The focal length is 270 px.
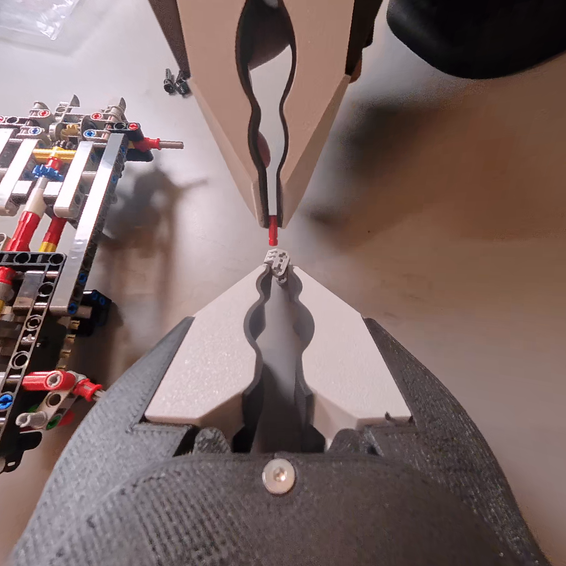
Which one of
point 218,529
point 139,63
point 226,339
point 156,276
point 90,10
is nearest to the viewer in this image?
point 218,529

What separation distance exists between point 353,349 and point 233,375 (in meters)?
0.037

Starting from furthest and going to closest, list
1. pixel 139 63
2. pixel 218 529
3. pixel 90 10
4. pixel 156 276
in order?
pixel 90 10 → pixel 139 63 → pixel 156 276 → pixel 218 529

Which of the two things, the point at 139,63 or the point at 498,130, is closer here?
the point at 498,130

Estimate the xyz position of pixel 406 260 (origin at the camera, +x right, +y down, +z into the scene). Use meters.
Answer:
(0.071, -0.012, 0.155)

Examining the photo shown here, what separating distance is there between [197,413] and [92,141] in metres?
0.181

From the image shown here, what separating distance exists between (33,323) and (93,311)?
0.040m

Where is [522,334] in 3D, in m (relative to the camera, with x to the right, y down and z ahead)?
(0.119, 0.026, 0.133)

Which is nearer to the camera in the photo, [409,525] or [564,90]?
[409,525]

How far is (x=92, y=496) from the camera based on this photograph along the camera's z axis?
0.049 m

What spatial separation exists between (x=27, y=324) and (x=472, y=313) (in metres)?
0.213

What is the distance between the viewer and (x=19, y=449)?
0.112 m

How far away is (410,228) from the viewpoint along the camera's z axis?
0.530ft

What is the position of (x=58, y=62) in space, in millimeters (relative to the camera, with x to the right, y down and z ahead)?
(-224, -219, 276)

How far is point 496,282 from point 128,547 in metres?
0.177

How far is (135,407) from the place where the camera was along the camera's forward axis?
0.211ft

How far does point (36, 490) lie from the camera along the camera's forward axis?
13.6cm

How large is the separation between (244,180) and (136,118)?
0.581ft

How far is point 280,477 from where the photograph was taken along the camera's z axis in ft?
0.167

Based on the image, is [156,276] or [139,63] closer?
[156,276]

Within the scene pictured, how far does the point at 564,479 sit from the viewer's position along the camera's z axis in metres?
0.110

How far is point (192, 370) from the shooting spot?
75mm

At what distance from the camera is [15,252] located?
0.130 m
